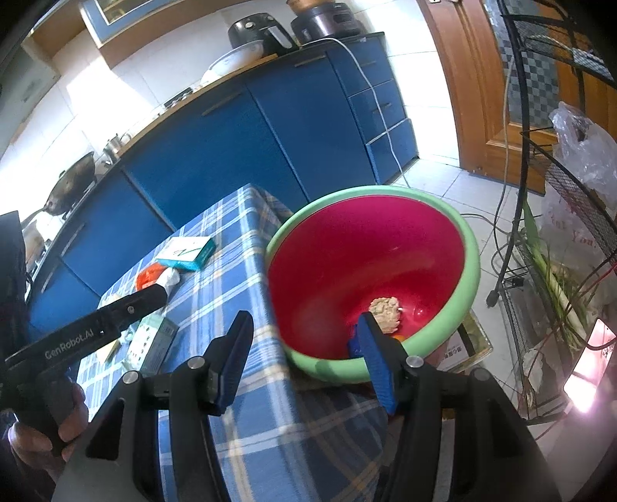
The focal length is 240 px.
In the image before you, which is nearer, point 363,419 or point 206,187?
point 363,419

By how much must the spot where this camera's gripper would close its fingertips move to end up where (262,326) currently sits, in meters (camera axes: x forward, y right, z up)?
(0.063, -0.038, -0.024)

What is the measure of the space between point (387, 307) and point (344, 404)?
222mm

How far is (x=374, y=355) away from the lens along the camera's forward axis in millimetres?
90

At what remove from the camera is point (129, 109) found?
0.734 m

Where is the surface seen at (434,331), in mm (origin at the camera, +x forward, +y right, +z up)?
(139, 88, -52)

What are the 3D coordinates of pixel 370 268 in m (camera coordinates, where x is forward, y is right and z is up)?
(0.391, 0.110, -0.023)

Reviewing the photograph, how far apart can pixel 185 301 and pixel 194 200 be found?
1.695ft

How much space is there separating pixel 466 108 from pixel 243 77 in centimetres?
90.8

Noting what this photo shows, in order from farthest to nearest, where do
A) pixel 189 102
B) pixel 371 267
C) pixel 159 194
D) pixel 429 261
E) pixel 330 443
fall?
pixel 159 194, pixel 189 102, pixel 371 267, pixel 429 261, pixel 330 443

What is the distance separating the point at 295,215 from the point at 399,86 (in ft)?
3.752

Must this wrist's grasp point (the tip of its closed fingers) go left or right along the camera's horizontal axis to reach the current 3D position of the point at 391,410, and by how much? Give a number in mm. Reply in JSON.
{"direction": "right", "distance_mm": 28}

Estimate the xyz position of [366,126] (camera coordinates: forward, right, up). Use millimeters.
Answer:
(939, 273, 586)

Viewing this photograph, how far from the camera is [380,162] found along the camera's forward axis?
3.510 ft

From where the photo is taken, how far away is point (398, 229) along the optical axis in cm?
31.7

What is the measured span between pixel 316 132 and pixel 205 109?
0.428m

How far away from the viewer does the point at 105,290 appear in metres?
0.594

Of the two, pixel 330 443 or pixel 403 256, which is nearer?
pixel 330 443

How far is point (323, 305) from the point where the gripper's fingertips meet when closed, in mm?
265

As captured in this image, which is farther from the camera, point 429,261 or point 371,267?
point 371,267

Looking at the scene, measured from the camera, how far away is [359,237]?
0.351m

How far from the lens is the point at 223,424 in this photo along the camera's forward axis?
5.50 inches

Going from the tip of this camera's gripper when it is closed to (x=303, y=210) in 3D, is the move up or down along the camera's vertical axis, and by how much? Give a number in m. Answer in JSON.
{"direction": "up", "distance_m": 0.098}

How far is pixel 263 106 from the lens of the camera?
0.673 metres

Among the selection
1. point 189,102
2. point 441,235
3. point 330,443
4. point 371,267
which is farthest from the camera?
point 189,102

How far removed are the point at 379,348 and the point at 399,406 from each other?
0.089 ft

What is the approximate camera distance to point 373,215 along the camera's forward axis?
1.055 feet
